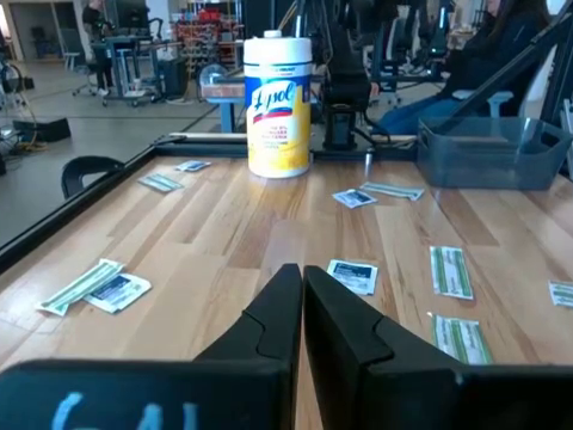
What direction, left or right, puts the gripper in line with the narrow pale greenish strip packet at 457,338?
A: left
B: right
B: right
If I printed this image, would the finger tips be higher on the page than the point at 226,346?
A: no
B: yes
B: yes
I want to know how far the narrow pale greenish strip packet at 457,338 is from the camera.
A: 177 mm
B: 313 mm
B: 313 mm
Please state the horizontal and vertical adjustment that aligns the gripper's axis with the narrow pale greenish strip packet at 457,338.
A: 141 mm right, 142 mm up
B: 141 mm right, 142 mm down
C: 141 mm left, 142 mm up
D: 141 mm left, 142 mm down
B: 141 mm right, 142 mm down
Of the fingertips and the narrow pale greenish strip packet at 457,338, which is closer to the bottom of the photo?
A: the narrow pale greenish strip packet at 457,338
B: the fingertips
A: the narrow pale greenish strip packet at 457,338
